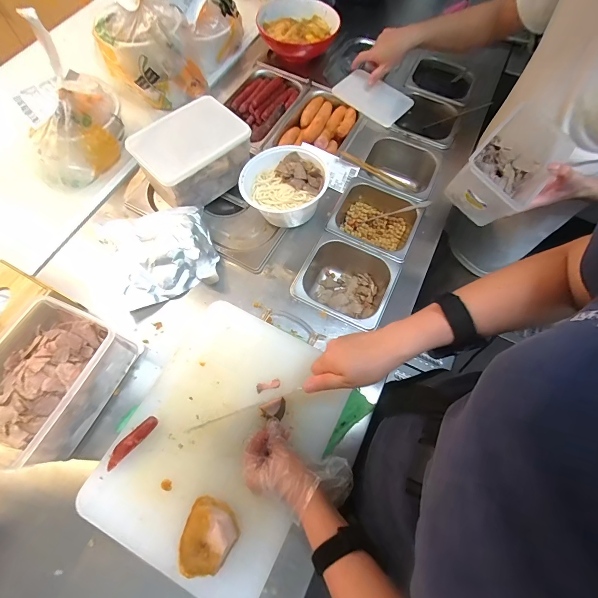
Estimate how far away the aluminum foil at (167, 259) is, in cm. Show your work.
Edges: (110, 283), (216, 249)
Real size ≈ 20.4 cm
Size in pixels = √((216 - 110)² + (283 - 249)²) = 111 px
Focal length ≈ 330 px
Distance = focal length · real size / size in pixels = 330 · 20.4 / 111 = 60.6 cm
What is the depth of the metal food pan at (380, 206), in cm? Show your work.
Edges: (337, 201), (415, 234)
Real size ≈ 18.2 cm
Size in pixels = √((415 - 337)² + (234 - 201)²) = 85 px
Distance = focal length · real size / size in pixels = 330 · 18.2 / 85 = 70.7 cm
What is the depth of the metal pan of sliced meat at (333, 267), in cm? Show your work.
Edges: (302, 265), (388, 301)
Real size ≈ 19.1 cm
Size in pixels = √((388 - 302)² + (301 - 265)²) = 93 px
Distance = focal length · real size / size in pixels = 330 · 19.1 / 93 = 67.8 cm
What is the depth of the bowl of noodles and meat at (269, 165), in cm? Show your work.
Edges: (237, 183), (328, 183)
Real size ≈ 18.1 cm
Size in pixels = 328 - 237 = 91 px
Distance = focal length · real size / size in pixels = 330 · 18.1 / 91 = 65.6 cm
